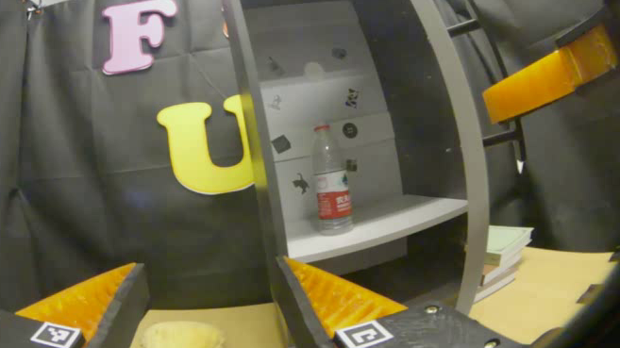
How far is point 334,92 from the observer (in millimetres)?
719

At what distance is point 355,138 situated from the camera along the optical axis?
0.725 meters

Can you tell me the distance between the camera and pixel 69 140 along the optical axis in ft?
2.116

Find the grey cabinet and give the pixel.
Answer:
[250, 82]

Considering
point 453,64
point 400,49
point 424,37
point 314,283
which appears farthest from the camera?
point 400,49

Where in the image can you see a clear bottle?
(333, 180)

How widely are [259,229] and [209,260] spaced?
0.170 m

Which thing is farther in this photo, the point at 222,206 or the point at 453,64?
the point at 222,206

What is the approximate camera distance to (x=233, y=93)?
2.672 feet

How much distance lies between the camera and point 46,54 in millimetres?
622

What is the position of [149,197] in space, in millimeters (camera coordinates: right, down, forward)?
(-419, 88, 717)

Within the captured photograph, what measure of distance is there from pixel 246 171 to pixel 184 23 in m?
0.618

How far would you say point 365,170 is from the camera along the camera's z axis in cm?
73.3

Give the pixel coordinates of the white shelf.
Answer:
(378, 222)

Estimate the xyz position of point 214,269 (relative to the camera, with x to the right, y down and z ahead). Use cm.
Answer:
(-24.2, 31.4, 77.7)

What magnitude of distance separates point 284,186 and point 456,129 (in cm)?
39.5

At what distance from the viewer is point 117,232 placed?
0.691 metres

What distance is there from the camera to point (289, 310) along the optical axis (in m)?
0.131

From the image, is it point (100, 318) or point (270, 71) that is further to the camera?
point (270, 71)

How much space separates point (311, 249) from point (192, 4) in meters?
0.977
